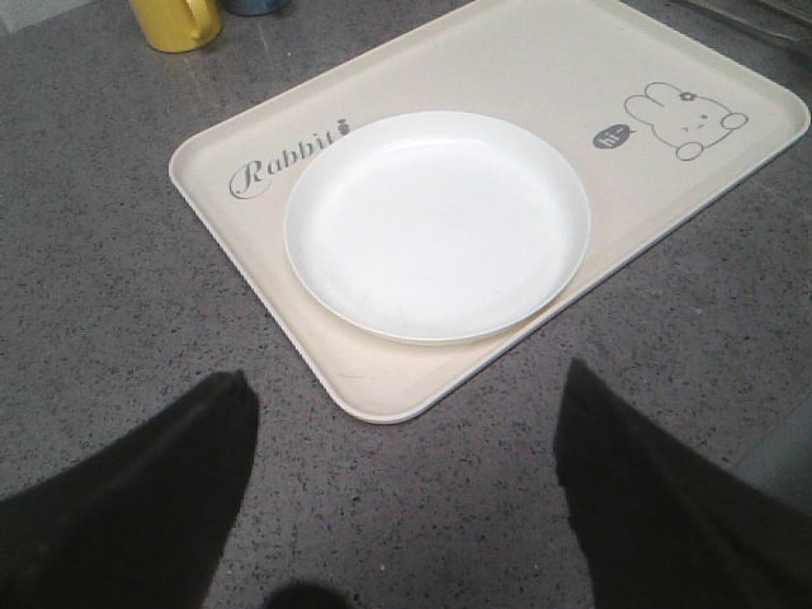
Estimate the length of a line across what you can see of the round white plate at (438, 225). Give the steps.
True size ≈ 18.2 cm
Opposite edges: (284, 227), (588, 227)
Size in the image = 588 - 284 = 304 px
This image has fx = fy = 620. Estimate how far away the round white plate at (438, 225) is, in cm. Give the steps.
Depth = focal length * true size / size in the image = 620 * 18.2 / 304 = 37.1 cm
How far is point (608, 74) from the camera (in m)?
0.47
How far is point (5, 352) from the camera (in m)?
0.36
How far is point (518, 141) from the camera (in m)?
0.42
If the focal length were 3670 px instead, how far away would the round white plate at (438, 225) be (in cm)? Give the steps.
Depth = focal length * true size / size in the image = 3670 * 18.2 / 304 = 219.7 cm
